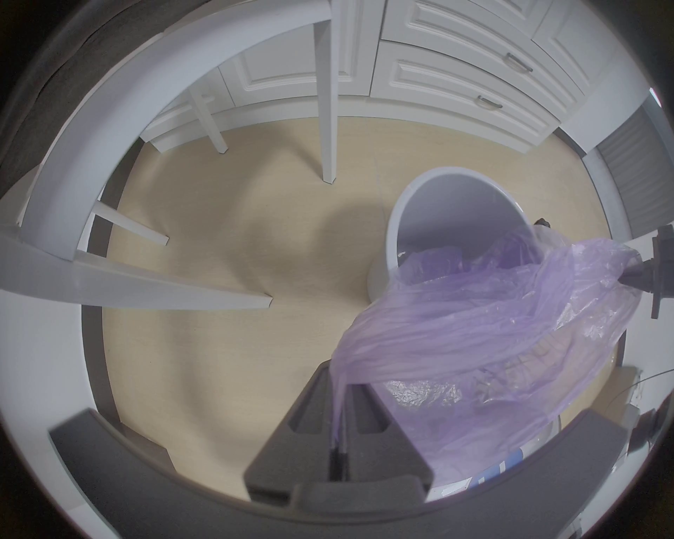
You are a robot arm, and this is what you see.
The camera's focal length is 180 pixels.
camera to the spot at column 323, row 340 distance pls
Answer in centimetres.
36.7cm

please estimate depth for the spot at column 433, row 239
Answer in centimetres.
32.1cm

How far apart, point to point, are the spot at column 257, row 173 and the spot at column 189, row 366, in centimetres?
53.8cm

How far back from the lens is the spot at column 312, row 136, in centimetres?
46.7cm

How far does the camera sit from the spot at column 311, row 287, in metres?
0.386m

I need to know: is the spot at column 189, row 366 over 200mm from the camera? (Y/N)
Y

